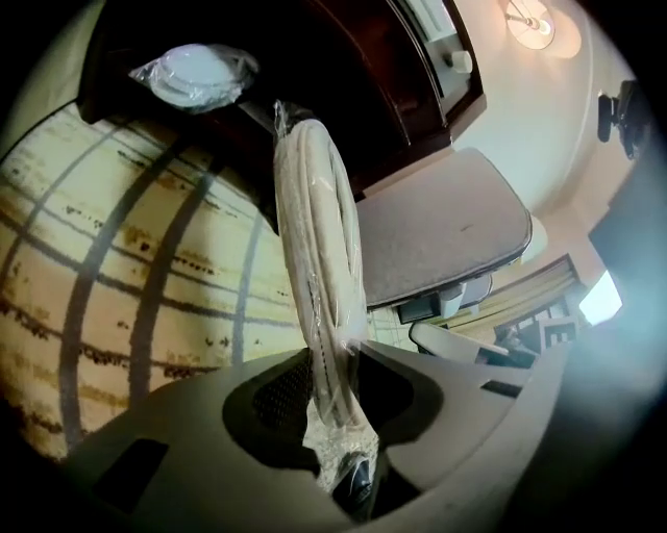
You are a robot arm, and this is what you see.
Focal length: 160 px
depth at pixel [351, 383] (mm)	86
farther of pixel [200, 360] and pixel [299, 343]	pixel [299, 343]
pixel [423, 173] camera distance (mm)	582
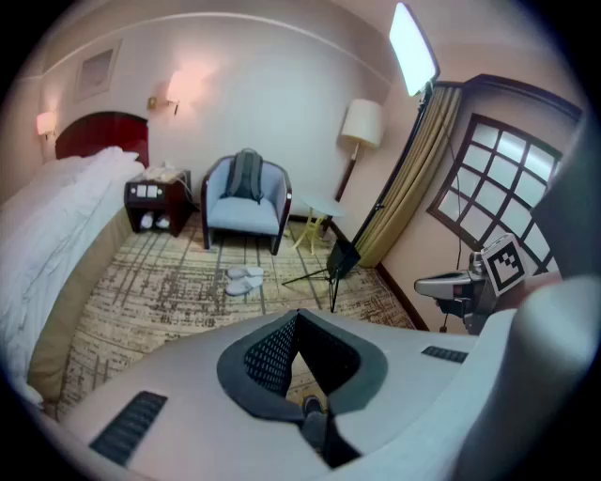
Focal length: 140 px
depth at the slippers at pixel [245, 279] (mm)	1021
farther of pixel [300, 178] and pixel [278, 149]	pixel [300, 178]
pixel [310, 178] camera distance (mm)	1701
